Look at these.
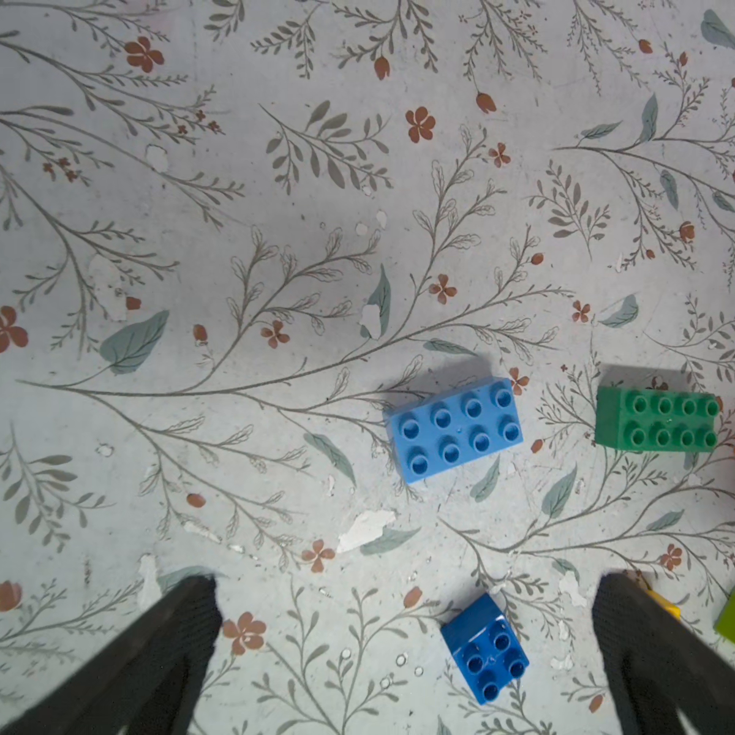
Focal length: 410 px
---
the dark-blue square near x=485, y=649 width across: 3.2 centimeters.
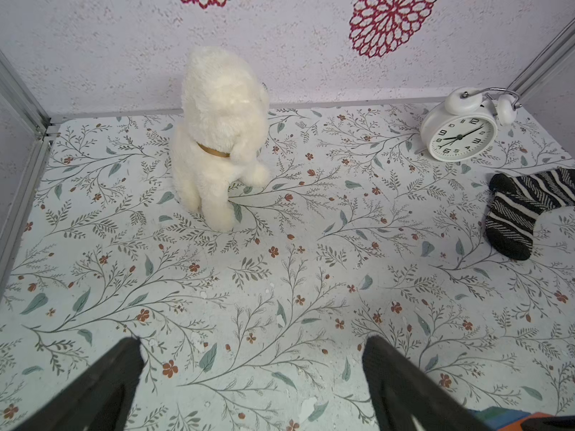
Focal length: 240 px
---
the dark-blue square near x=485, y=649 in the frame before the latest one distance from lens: 20.6 centimeters.
